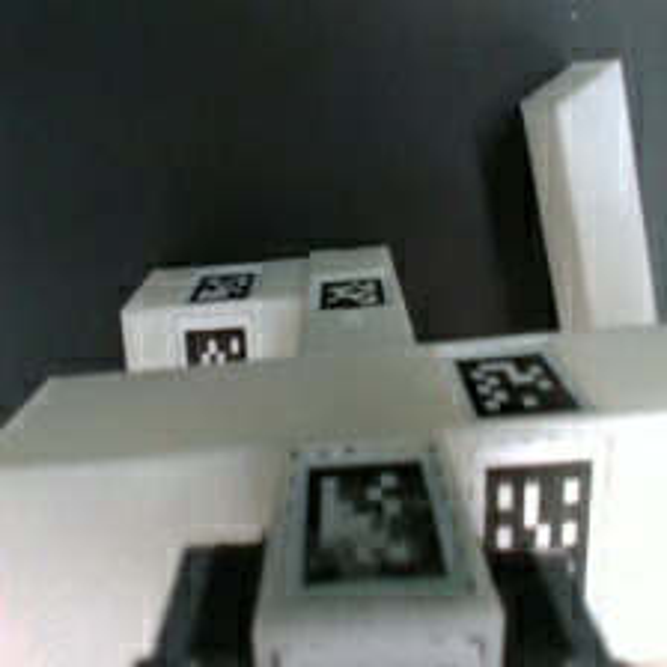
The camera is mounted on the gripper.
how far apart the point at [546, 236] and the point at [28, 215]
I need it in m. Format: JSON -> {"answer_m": 0.196}
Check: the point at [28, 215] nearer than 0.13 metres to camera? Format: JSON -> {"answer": false}
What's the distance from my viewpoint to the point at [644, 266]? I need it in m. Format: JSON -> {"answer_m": 0.149}
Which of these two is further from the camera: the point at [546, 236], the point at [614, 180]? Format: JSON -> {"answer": "point at [546, 236]"}
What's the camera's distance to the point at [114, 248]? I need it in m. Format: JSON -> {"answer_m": 0.183}
